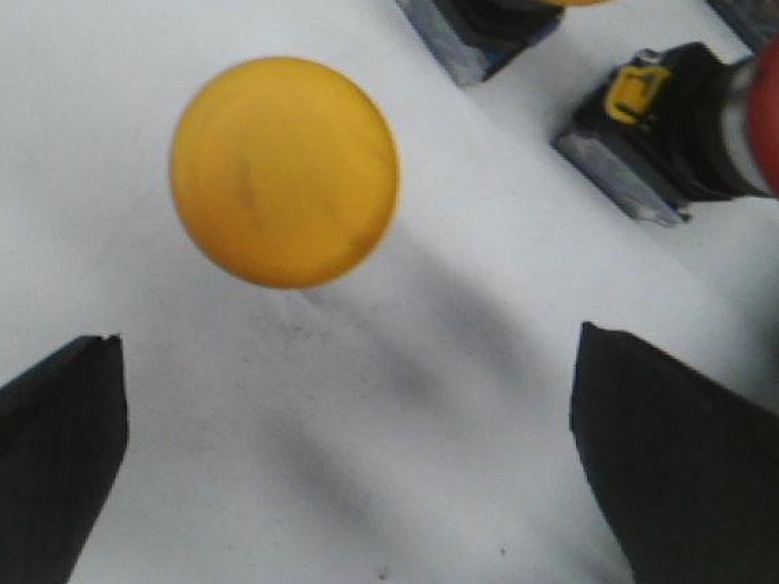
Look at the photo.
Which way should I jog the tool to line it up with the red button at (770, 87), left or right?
Right
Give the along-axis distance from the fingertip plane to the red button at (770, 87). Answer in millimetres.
22 mm
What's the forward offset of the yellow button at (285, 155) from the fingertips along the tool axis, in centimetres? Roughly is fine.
1 cm
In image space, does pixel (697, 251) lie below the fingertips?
No
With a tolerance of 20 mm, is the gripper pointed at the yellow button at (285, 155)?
No
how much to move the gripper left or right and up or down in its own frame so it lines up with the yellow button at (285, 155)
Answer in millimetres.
10 mm left, 43 mm up
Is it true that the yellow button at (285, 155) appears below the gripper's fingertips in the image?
No
